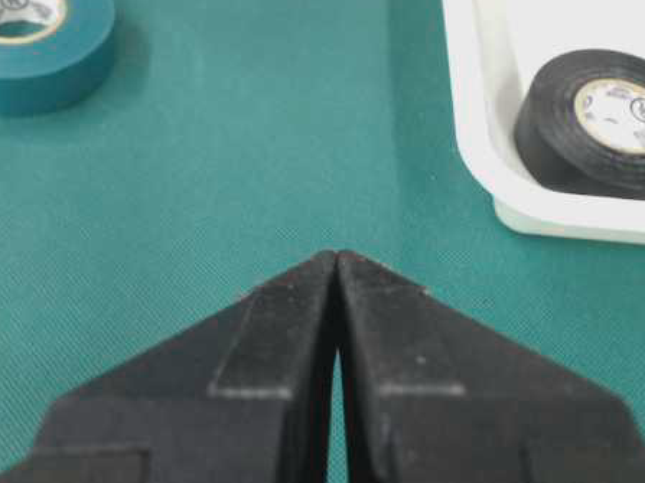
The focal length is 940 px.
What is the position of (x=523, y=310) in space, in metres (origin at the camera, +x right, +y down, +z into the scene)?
(0.064, 0.022, 0.300)

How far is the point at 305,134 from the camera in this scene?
337 millimetres

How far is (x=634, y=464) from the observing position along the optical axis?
0.270ft

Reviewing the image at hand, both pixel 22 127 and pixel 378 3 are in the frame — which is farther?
pixel 378 3

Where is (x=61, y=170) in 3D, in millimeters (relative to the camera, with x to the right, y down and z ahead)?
(-87, -24, 314)

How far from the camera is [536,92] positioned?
0.34 meters

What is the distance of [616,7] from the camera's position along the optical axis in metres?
0.40

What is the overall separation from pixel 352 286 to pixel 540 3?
30.5 centimetres

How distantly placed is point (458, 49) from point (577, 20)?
0.293ft

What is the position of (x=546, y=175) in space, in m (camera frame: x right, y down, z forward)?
(0.079, -0.023, 0.329)

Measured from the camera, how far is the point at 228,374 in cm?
9.5

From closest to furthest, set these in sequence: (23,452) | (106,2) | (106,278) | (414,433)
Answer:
(414,433), (23,452), (106,278), (106,2)

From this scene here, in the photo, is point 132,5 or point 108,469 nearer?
point 108,469

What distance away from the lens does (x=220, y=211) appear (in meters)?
0.31

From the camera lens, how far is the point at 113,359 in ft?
0.90

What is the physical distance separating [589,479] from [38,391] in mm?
210

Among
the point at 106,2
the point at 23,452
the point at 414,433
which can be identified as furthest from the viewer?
the point at 106,2

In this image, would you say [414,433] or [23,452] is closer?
[414,433]

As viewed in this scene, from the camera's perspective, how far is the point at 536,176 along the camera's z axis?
13.17 inches

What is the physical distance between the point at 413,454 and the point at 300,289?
5.0 centimetres

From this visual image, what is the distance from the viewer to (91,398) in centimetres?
9.7

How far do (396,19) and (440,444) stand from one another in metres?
0.32

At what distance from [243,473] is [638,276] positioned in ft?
0.86
